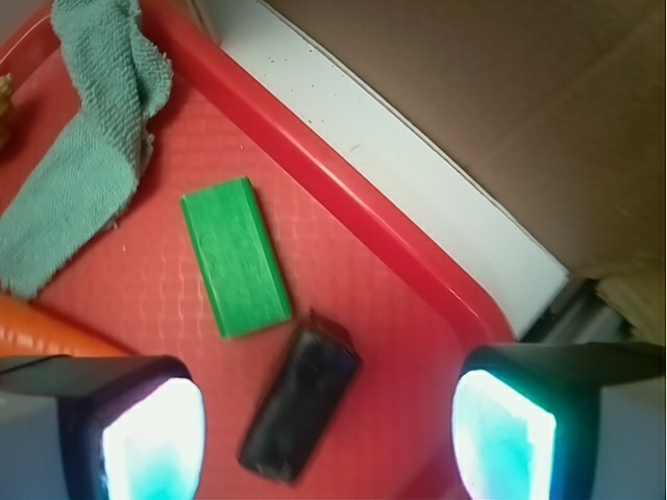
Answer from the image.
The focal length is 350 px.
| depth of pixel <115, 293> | 0.147 meters |
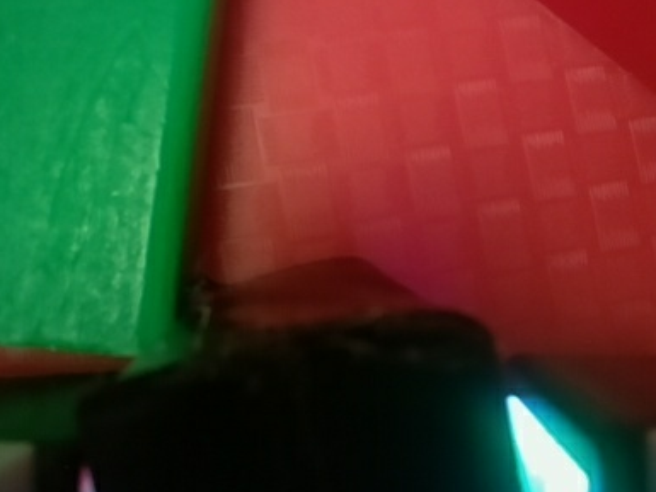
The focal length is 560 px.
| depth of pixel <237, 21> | 0.070 meters |
